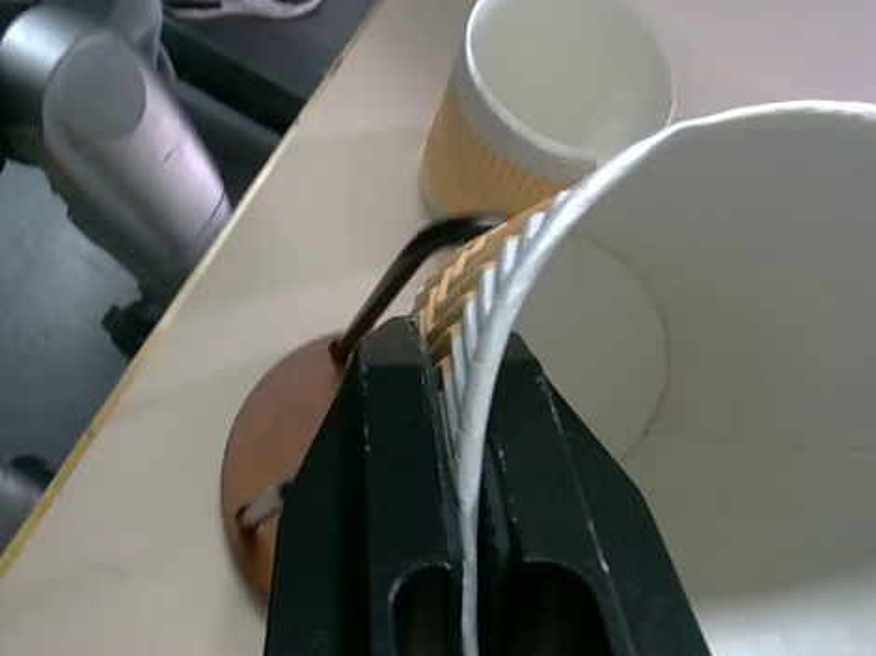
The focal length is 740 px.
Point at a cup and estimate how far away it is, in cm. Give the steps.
Position in the image: (563, 81)
Edge pixels: (425, 151), (638, 17)
Span in pixels = √((638 - 425)² + (151 - 17)²) = 252 px
True span ≈ 8.8 cm
Distance from the camera = focal length × true span / span in pixels = 740 × 8.8 / 252 = 25.8 cm
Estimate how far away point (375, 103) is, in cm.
31.9
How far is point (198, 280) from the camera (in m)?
0.273
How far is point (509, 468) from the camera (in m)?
0.063
